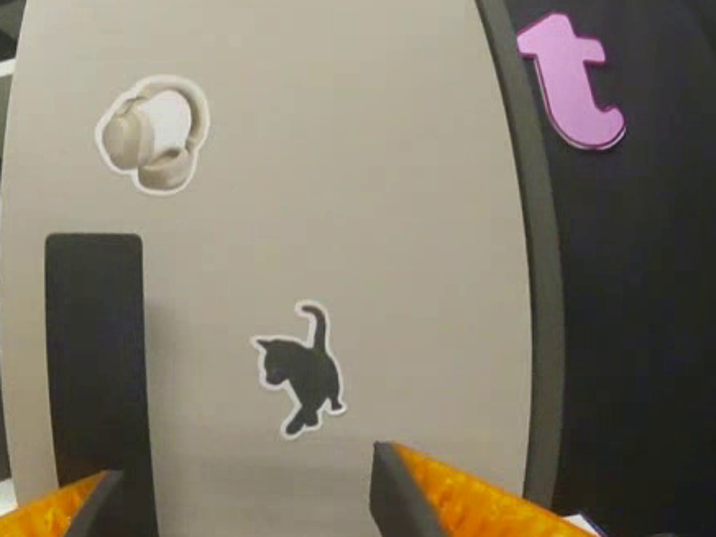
- lens-to-pixel (97, 18) distance: 20.7 centimeters.
- pixel (357, 481) camera distance: 22.2 centimeters.
- camera depth of pixel (583, 18): 77.1 centimeters.
- pixel (97, 55) camera depth: 20.6 centimeters.
- shallower of pixel (652, 66) and pixel (161, 151): Pixel (161, 151).
- pixel (96, 125) depth value: 20.4 centimeters.
- 3D dist pixel (161, 151) to pixel (96, 125): 3.4 centimeters.
